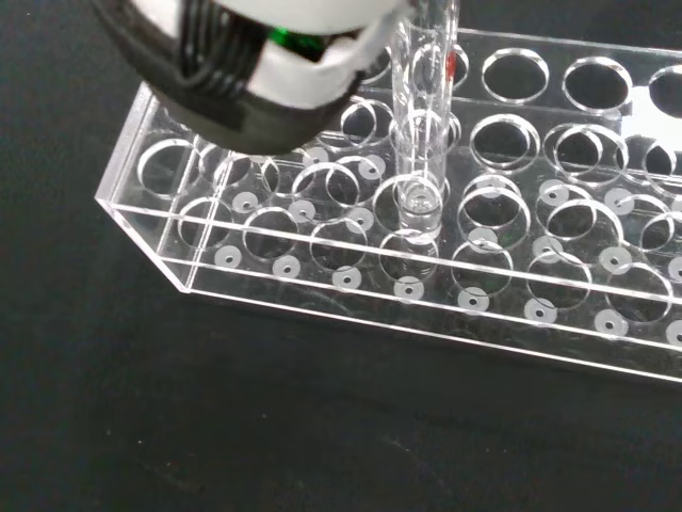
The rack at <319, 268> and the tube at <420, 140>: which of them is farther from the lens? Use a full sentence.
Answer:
In this photo, of the rack at <319, 268> and the tube at <420, 140>, the more distant one is the rack.
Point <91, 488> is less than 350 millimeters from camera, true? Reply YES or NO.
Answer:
YES
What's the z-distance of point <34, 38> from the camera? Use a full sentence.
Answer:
In this image, the depth of point <34, 38> is roughly 318 millimeters.
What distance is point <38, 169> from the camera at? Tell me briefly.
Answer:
The range from the camera to point <38, 169> is 286 millimeters.
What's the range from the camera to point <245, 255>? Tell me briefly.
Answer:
The camera is separated from point <245, 255> by 256 millimeters.
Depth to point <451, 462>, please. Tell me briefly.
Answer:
The scene depth at point <451, 462> is 222 millimeters.
